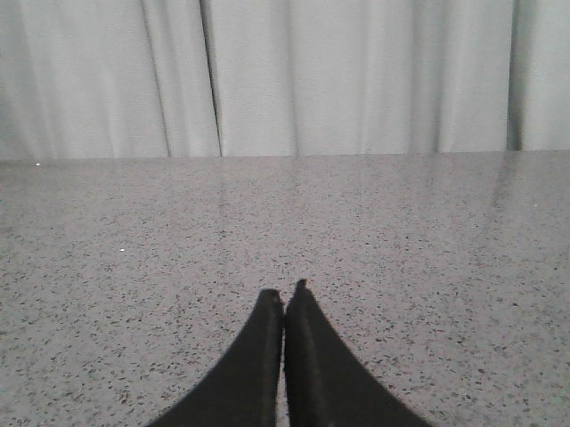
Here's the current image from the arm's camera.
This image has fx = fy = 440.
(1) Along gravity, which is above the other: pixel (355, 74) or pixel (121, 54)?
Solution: Pixel (121, 54)
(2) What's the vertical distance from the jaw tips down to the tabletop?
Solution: 96 mm
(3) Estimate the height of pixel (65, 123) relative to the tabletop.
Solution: 49 mm
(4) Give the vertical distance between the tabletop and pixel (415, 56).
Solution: 128 mm
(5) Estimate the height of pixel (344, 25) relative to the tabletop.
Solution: 168 mm
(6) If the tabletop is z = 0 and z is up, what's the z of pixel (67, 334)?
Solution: 0 mm
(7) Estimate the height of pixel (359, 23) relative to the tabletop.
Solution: 170 mm
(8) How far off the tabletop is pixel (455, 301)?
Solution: 0 mm
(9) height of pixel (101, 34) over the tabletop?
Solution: 162 mm
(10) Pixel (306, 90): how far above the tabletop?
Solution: 86 mm
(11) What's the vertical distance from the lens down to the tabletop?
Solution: 168 mm
